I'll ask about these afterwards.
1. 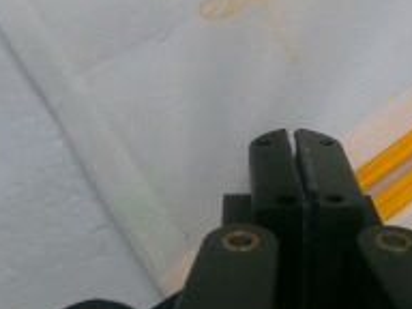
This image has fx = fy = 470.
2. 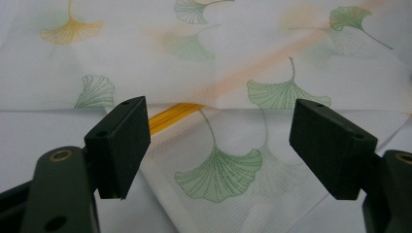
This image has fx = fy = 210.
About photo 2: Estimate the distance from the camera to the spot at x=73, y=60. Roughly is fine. Estimated at 18 cm.
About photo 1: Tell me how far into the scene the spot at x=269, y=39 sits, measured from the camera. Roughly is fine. 13 cm or so.
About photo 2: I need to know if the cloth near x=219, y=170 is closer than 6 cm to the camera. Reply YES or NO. NO
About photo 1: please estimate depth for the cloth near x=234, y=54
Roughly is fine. About 13 cm from the camera.
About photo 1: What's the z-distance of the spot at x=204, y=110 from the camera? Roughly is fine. I'd say 12 cm.
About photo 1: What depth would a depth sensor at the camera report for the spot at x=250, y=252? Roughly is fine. Roughly 7 cm.
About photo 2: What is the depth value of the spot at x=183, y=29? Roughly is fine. The spot at x=183, y=29 sits about 20 cm away.
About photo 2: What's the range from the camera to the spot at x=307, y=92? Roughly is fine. I'd say 16 cm.
